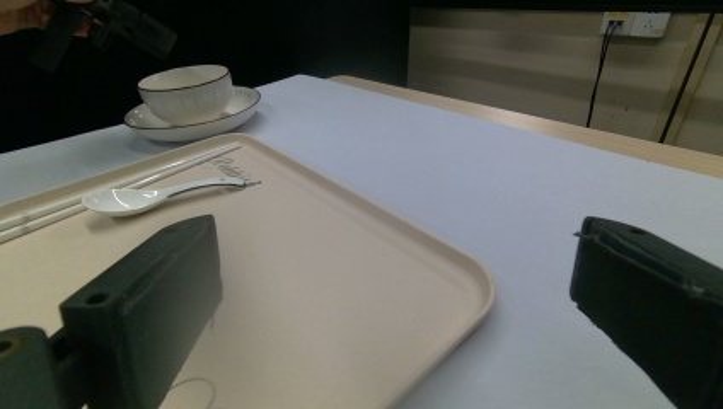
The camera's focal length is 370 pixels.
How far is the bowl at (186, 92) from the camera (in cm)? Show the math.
Actual size ≈ 10.5 cm
Opposite edges: (146, 102), (233, 88)
Apparent size = √((233 - 146)² + (102 - 88)²) = 88 px
Depth = focal length · actual size / apparent size = 370 · 10.5 / 88 = 44.1 cm
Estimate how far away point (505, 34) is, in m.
1.44
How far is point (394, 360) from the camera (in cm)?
19.4
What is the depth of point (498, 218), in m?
0.29
